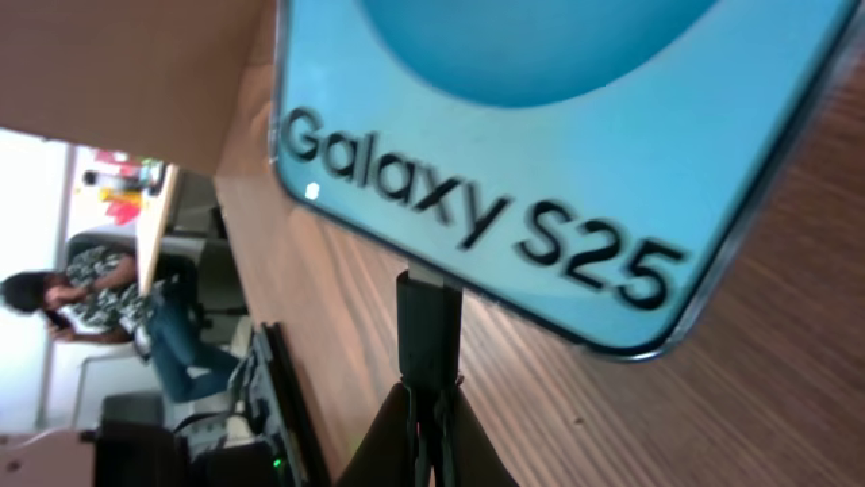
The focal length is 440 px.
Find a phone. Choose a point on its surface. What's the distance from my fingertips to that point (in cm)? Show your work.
Where the fingertips would meet: pixel (427, 403), depth ≈ 9.5 cm
Phone: pixel (545, 141), depth ≈ 5.2 cm
Forward = object depth − fingertip depth = 5.2 − 9.5 = -4.3 cm
Right of the fingertips ≈ 1.4 cm
Down from the fingertips ≈ -4.7 cm
Straight-line distance = √(forward² + right² + down²) = √((-4.3)² + 1.4² + (-4.7)²) = 6.5 cm
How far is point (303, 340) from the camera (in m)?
0.402
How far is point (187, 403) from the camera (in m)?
2.281
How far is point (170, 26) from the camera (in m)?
0.584
